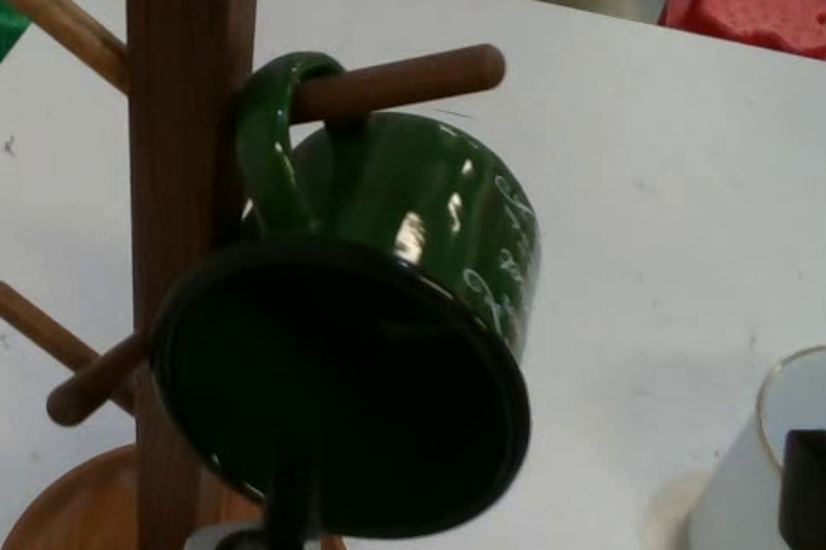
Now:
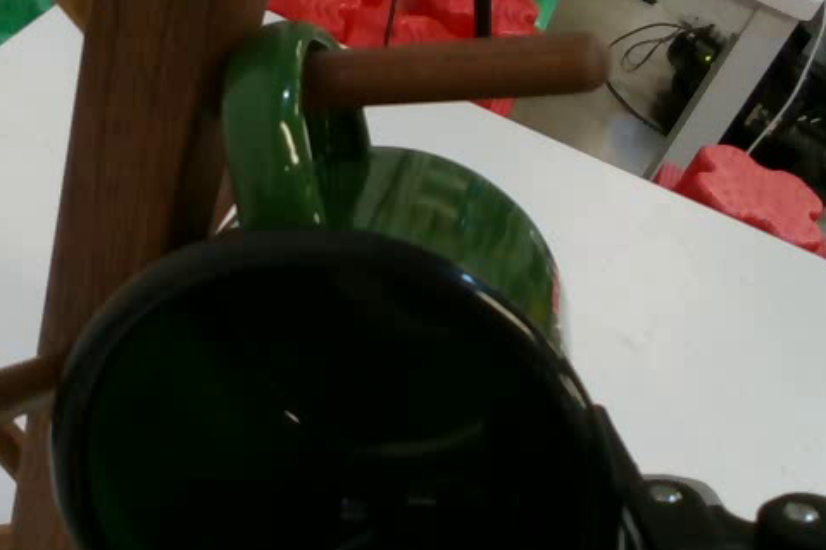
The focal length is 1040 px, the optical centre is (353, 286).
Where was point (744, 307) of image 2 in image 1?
[750, 128]
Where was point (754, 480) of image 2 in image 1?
[771, 287]
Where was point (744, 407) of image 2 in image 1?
[757, 223]
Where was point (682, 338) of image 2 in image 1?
[692, 171]
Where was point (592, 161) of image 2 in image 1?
[588, 16]
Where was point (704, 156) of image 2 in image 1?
out of view
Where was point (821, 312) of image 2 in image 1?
out of view
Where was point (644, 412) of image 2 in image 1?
[661, 247]
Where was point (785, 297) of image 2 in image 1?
[791, 109]
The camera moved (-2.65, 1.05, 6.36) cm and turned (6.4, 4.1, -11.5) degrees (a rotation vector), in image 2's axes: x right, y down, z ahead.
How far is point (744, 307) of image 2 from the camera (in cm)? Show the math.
In image 1: (750, 128)
Lens distortion: small
Corrected for the turn = (750, 128) rotated by (-6.4, -4.1, 11.5) degrees = (676, 319)
Disparity in x = 676 - 744 = -68 px
Pixels from centre = 676 - 353 = 323 px
Depth = (focal length × move right - pixels from centre × move ahead) / disparity = (1040 × (-2.65) - 323 × 6.36) / (-68) = (-2756 - 2054.28) / (-68) = -4810.28 / (-68) = 70.7 cm
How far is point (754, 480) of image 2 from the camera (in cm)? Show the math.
In image 1: (771, 287)
Lens distortion: small
Corrected for the turn = (771, 287) rotated by (-6.4, -4.1, 11.5) degrees = (671, 476)
Disparity in x = 671 - 754 = -83 px
Pixels from centre = 671 - 353 = 318 px
Depth = (focal length × move right - pixels from centre × move ahead) / disparity = (1040 × (-2.65) - 318 × 6.36) / (-83) = (-2756 - 2022.48) / (-83) = -4778.48 / (-83) = 57.6 cm
